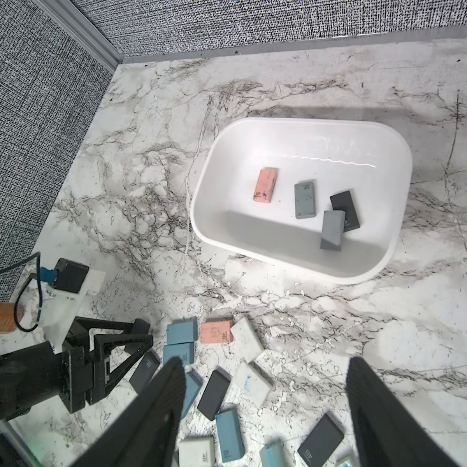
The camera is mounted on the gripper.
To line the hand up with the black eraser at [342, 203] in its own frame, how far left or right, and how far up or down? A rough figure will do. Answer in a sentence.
To center the black eraser at [342, 203] on the tool axis, the gripper moves 9 centimetres to the right and 3 centimetres down.
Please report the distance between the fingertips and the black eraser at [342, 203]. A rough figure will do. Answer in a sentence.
Measured at the fingertips, my distance to the black eraser at [342, 203] is 26 centimetres.
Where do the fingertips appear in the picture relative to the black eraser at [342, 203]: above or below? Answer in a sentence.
The fingertips appear below the black eraser at [342, 203] in the picture.
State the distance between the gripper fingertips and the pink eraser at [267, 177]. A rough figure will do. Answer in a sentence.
The separation between the fingertips and the pink eraser at [267, 177] measures 31 centimetres.
